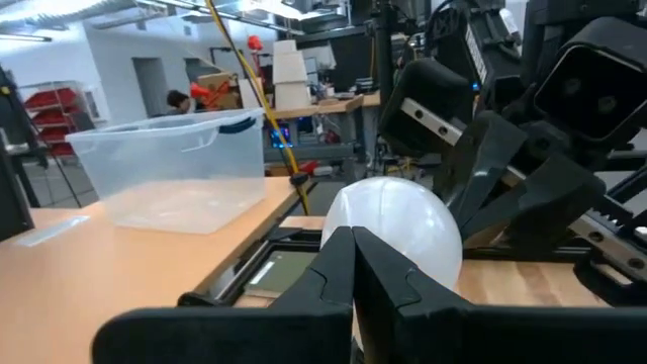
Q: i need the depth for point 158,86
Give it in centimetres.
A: 566.3 cm
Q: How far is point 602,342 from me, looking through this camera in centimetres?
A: 3.6 cm
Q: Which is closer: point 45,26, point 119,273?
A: Point 119,273
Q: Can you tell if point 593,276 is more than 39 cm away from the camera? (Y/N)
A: N
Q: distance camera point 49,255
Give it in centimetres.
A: 76.8 cm
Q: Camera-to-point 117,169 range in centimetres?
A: 79.9 cm
